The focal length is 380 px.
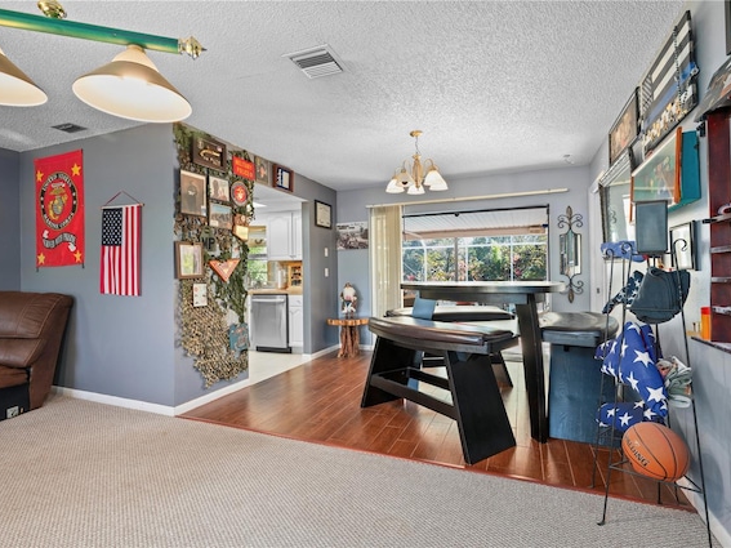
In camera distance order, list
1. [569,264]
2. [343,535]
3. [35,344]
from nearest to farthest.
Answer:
1. [343,535]
2. [35,344]
3. [569,264]

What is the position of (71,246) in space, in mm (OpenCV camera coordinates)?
(-2779, -256, 3709)

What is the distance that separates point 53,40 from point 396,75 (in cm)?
192

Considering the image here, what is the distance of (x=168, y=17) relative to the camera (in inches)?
76.2

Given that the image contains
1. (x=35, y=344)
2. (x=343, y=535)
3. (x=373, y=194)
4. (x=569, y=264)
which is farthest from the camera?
(x=373, y=194)

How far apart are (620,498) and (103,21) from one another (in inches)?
139

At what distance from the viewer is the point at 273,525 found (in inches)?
68.3

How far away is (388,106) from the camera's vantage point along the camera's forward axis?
2958mm

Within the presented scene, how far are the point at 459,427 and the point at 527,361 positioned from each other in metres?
0.63

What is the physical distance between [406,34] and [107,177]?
2.95m

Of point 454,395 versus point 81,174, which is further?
point 81,174

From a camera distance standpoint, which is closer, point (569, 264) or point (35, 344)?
point (35, 344)

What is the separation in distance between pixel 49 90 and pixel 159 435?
2499 millimetres

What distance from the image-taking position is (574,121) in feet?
10.8

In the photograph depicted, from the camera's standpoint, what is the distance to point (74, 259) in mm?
3698

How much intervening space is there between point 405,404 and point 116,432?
2.21 meters

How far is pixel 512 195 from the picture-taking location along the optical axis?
4865 millimetres

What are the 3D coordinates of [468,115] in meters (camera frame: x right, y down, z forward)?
(0.85, -1.30, 3.14)

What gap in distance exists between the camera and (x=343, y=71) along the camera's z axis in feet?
8.04

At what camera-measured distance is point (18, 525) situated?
1782 mm

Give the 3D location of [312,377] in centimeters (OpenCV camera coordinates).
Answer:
(-58, 115, 429)

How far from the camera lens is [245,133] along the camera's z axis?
11.7 ft

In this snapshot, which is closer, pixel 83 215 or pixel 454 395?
pixel 454 395
